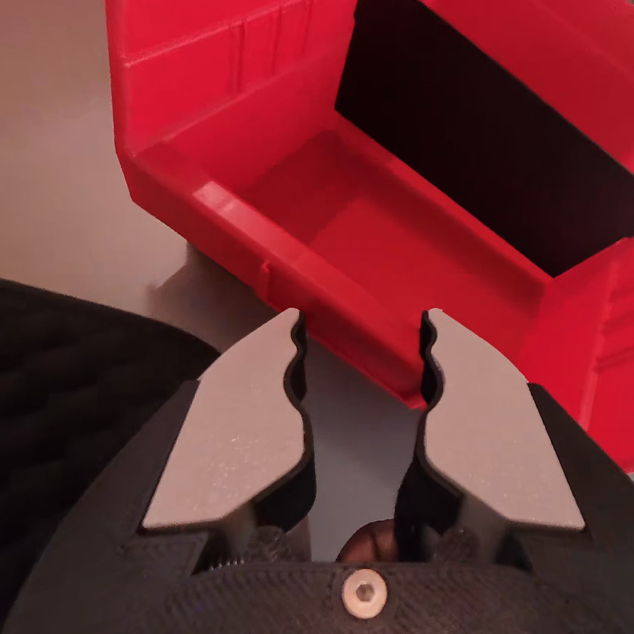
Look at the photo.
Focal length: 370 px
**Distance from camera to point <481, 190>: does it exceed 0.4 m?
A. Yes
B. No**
B. No

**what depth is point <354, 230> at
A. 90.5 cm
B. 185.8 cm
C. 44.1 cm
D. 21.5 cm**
D. 21.5 cm

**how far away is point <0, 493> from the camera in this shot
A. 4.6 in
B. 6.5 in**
A. 4.6 in

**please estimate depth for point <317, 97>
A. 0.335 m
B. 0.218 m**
B. 0.218 m

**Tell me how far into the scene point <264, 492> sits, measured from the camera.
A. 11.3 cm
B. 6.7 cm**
B. 6.7 cm

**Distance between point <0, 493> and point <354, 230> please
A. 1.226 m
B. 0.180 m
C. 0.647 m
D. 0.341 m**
B. 0.180 m

